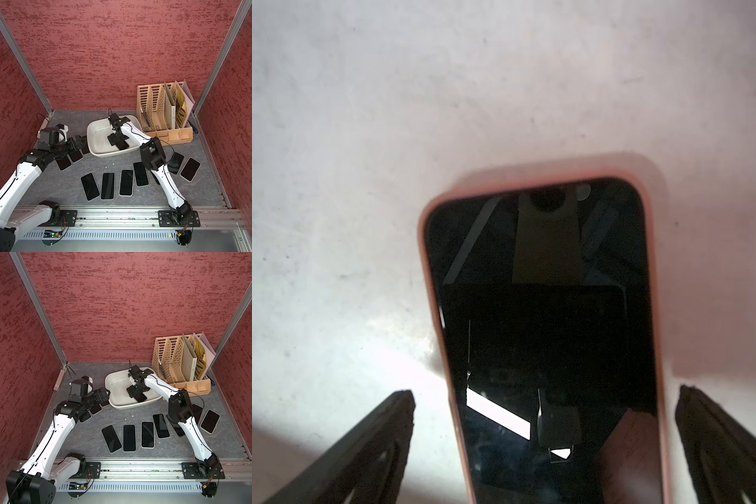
- How far is the phone at [545, 305] from where the picture was taken, in mm? Roughly is fine.
- It's about 100 millimetres away.
- For alignment with the phone at [545, 305], how should the TCP move sideways and vertically in the tool frame, in mm? Roughly is fine.
- That's 1 millimetre to the right and 27 millimetres up.
